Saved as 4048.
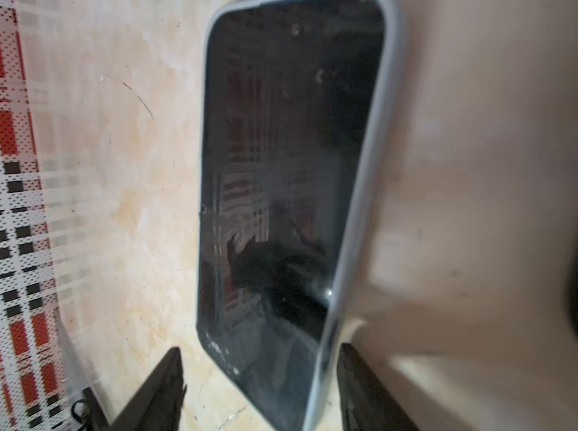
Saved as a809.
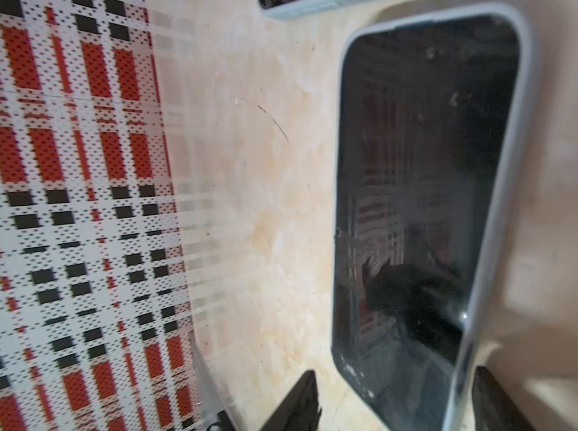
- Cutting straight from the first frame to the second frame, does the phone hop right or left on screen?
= right
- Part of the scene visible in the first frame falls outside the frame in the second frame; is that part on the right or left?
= right
